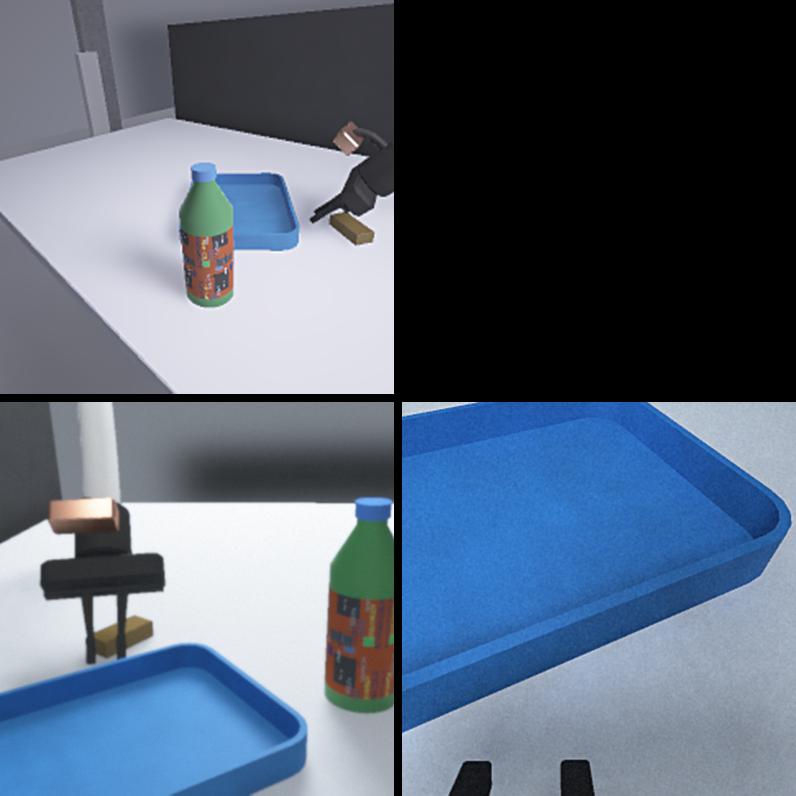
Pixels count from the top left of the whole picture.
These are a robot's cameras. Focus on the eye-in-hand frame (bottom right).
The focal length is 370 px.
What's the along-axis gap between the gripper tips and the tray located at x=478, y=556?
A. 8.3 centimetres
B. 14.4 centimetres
A
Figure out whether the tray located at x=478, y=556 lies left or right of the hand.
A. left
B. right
A
